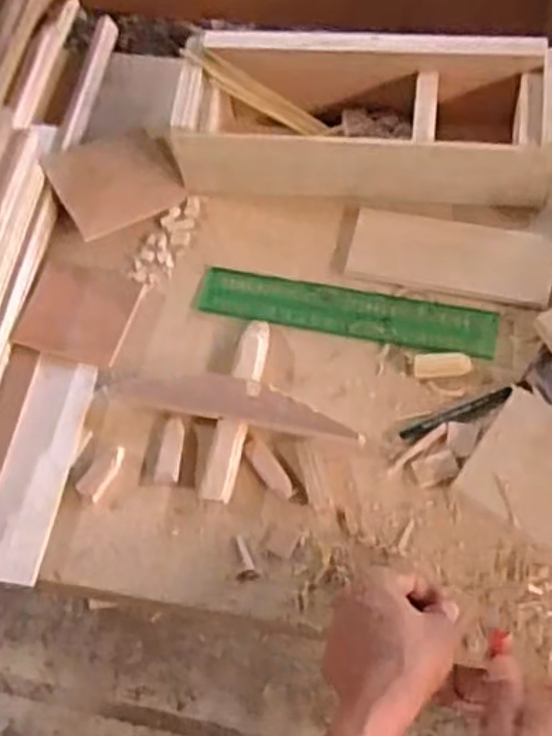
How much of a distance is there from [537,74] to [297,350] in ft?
0.984

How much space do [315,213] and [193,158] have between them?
0.375 feet

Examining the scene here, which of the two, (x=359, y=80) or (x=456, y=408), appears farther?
(x=359, y=80)

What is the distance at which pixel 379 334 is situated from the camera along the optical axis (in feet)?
2.211

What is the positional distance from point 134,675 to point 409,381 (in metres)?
0.872

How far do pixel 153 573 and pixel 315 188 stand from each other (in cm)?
36.2

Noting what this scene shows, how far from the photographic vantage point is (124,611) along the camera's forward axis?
1317 mm

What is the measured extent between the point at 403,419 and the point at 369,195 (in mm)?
215

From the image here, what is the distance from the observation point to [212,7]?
3.663 feet

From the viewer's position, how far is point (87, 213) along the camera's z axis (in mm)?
726

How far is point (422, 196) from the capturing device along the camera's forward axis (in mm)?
723

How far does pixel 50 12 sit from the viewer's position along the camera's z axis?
82.9cm

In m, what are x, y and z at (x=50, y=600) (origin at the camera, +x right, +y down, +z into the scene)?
(-0.376, 0.390, 1.329)

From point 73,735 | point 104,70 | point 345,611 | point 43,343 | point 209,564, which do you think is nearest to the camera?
point 345,611

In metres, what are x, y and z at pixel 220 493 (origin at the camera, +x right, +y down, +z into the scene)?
(-0.042, 0.097, 0.609)

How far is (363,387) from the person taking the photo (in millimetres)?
653

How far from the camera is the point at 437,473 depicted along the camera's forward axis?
614 millimetres

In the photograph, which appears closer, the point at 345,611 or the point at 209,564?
the point at 345,611

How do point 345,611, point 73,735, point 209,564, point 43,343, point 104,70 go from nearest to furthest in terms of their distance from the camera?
point 345,611
point 209,564
point 43,343
point 104,70
point 73,735

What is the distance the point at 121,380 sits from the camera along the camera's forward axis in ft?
2.181

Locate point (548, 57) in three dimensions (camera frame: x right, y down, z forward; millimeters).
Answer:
(225, -252, 685)

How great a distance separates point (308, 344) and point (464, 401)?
13.7 centimetres

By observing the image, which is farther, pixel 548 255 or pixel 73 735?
pixel 73 735
